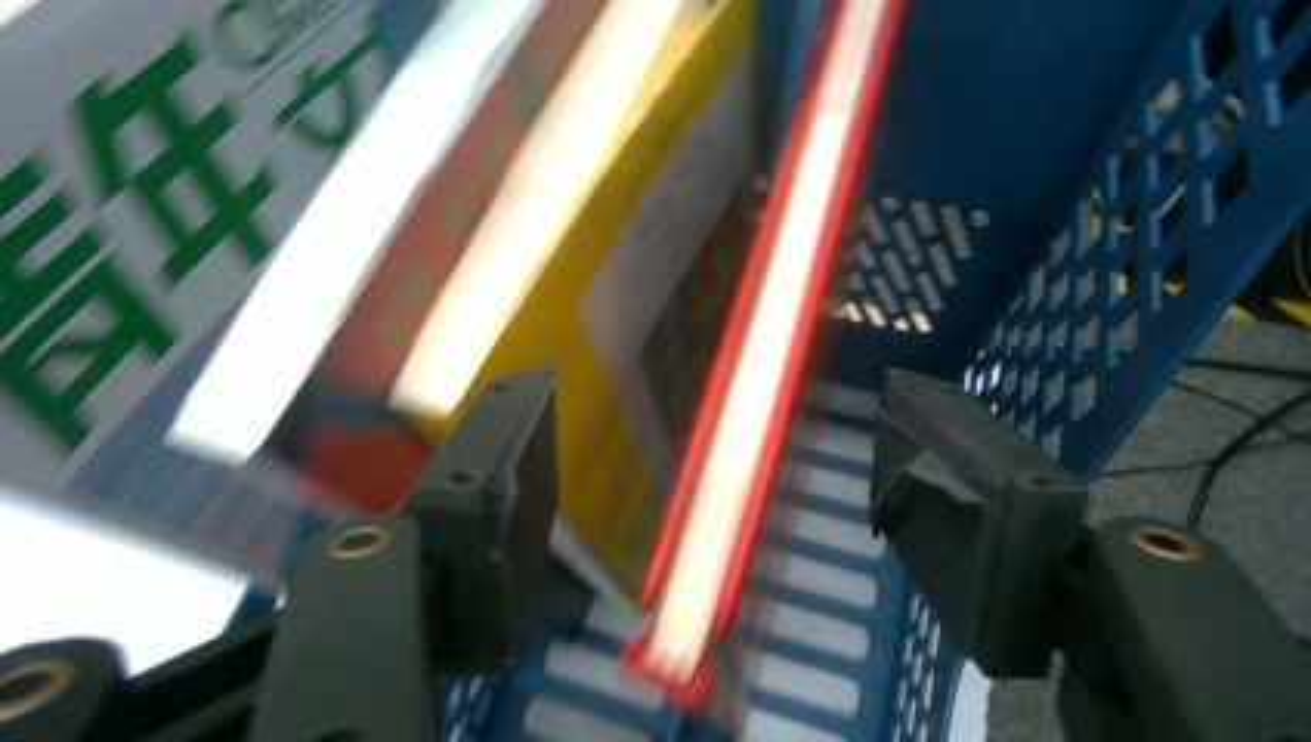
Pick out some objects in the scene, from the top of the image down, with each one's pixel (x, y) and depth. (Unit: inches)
blue plastic basket: [1068, 199], 8.5 in
yellow book: [613, 264], 6.5 in
white book: [313, 279], 4.4 in
red book: [357, 446], 4.7 in

